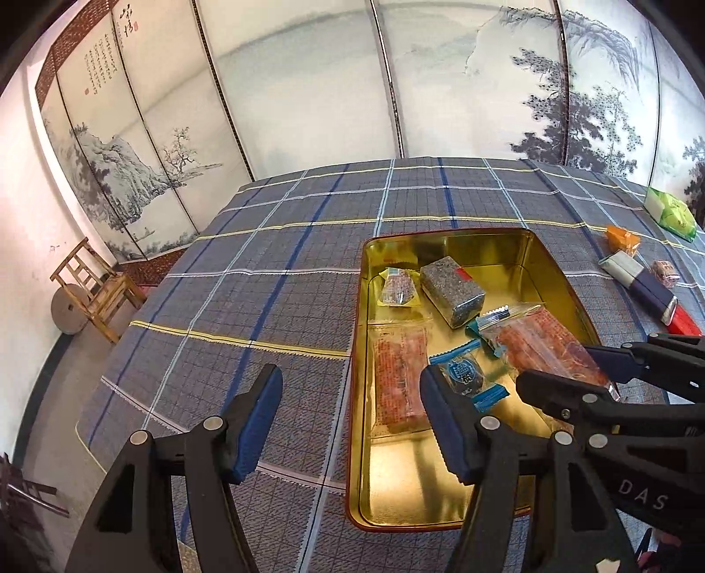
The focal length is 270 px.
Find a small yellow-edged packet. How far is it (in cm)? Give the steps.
Location: (399, 287)
Endpoints: (382, 287), (415, 287)
Size in pixels = 415 - 382 = 33 px
Actual size ~ 2.9 cm
Depth = focal length * actual size / size in pixels = 270 * 2.9 / 33 = 23.7 cm
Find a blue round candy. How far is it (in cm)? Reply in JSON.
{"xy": [465, 375], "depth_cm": 16.7}
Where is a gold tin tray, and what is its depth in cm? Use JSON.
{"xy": [445, 503], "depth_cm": 12.8}
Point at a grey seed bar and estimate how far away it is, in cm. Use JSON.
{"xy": [452, 291], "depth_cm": 21.2}
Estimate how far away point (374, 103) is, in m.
0.561
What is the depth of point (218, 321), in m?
0.284
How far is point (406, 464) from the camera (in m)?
0.152
